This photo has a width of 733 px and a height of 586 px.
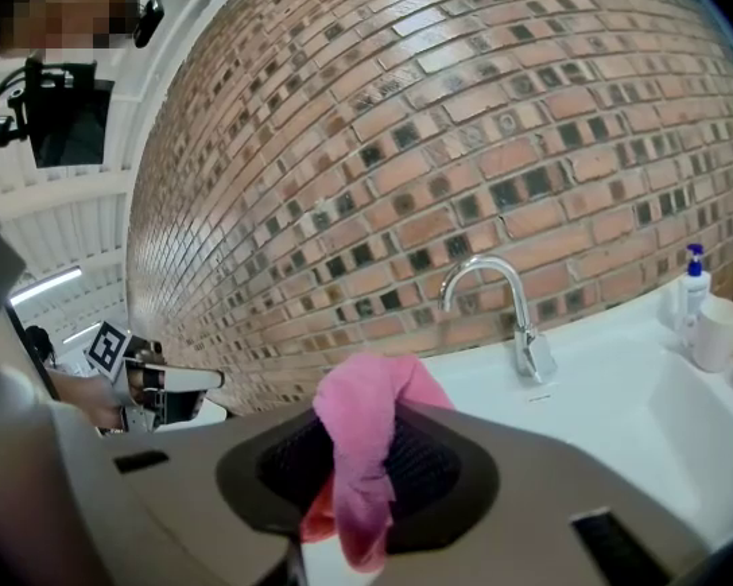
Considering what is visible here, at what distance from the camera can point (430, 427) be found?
70 mm

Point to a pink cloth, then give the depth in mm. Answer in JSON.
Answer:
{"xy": [371, 416], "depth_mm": 85}

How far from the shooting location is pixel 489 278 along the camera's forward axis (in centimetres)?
37.4

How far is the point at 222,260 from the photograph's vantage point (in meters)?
0.674

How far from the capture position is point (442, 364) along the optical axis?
1.502 ft

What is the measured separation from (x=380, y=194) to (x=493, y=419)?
49.4 centimetres

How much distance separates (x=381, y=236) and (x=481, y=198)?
0.212m

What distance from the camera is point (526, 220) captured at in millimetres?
313

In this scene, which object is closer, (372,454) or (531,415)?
(372,454)

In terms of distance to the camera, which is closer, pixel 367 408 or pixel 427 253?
pixel 367 408

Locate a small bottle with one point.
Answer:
(694,282)

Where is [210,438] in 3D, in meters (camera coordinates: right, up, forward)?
(-0.048, -0.046, 0.046)

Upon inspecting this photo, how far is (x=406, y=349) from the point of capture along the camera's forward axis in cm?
50.4

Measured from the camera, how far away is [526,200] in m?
0.300

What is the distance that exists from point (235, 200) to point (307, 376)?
661 millimetres

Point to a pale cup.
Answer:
[714, 336]

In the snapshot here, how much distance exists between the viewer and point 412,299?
45.2 cm

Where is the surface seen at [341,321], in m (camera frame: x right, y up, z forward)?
(-0.068, -0.078, 0.549)

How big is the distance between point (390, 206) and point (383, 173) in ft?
0.234

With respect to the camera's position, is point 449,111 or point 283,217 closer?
point 449,111
